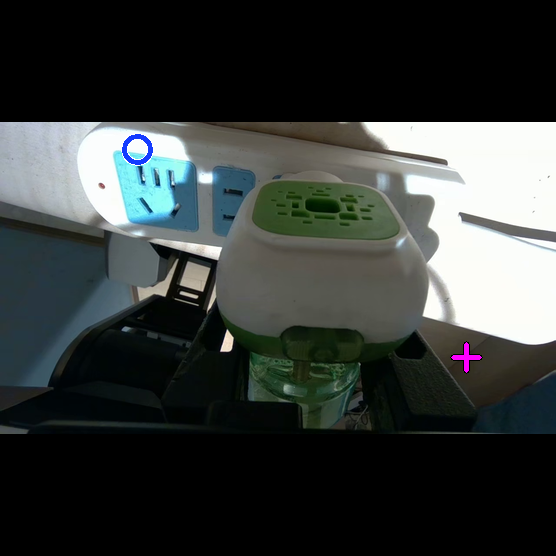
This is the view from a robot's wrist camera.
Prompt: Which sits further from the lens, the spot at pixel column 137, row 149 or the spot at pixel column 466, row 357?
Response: The spot at pixel column 466, row 357 is further away.

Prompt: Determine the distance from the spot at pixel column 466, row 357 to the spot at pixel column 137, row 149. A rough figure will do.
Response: 1875mm

